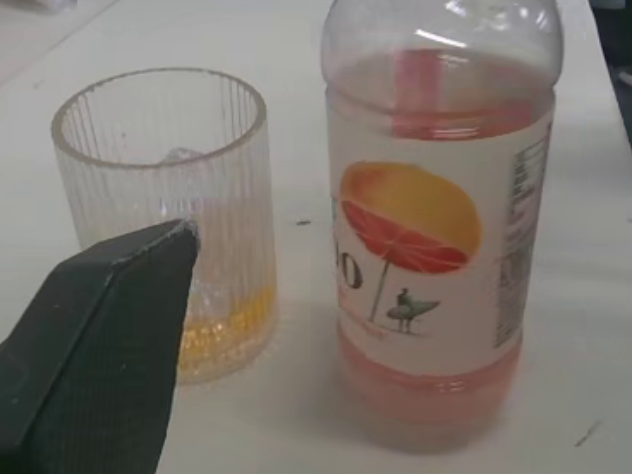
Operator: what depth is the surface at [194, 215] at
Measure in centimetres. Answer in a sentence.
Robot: The range from the camera to the surface at [194, 215] is 21.1 cm.
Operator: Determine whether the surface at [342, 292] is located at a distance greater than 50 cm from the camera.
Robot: No
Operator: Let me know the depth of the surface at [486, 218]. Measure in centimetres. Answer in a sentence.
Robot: The estimated depth of the surface at [486, 218] from the camera is 17.2 cm.
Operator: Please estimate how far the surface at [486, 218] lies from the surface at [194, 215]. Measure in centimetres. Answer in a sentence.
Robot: Between the surface at [486, 218] and the surface at [194, 215], the distance is 8.9 cm.
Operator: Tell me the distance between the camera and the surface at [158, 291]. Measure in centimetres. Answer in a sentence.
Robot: The camera sees the surface at [158, 291] at a depth of 8.6 cm.
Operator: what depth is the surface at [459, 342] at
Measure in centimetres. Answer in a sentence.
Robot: The estimated depth of the surface at [459, 342] from the camera is 19.6 cm.
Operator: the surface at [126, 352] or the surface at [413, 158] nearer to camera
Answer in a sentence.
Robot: In the depth comparison of the surface at [126, 352] and the surface at [413, 158], the closer one is the surface at [126, 352].
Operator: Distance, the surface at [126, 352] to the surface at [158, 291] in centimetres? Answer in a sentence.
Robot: The distance of the surface at [126, 352] from the surface at [158, 291] is about 1.2 cm.
